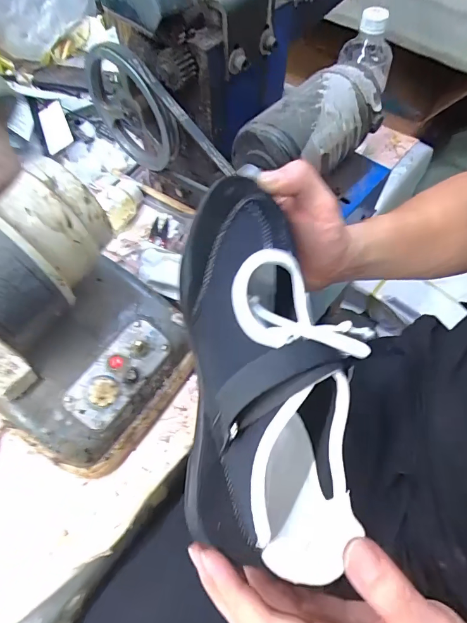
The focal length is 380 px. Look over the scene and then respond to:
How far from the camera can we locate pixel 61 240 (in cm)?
28.8

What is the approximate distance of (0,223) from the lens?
25.8 centimetres

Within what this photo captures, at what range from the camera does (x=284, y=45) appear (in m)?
0.426

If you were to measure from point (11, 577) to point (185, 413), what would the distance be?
203 millimetres

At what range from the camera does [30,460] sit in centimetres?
37.7

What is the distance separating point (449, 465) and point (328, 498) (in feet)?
0.563

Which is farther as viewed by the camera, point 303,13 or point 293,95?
point 303,13

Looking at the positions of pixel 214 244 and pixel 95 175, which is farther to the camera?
pixel 95 175

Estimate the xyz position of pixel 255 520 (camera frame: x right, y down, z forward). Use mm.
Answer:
(11, 105, 190)

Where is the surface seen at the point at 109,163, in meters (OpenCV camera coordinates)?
(-0.188, -0.224, 0.571)

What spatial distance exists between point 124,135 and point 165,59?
0.375ft

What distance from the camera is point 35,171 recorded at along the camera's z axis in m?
0.292

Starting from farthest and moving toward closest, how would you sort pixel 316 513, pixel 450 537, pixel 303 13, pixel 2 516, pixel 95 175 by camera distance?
pixel 95 175, pixel 303 13, pixel 2 516, pixel 450 537, pixel 316 513

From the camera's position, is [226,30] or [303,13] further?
[303,13]

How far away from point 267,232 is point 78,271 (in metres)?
0.164

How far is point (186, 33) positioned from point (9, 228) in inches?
9.02

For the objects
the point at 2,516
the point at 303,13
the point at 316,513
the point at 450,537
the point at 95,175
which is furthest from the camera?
the point at 95,175

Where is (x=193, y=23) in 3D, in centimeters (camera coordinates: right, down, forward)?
(-3.6, -25.5, 33.5)

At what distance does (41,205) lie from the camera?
27.9cm

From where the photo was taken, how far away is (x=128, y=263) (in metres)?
0.490

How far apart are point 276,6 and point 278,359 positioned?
14.22 inches

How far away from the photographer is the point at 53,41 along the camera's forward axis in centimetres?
70.7

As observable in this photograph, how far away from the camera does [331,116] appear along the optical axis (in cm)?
36.2
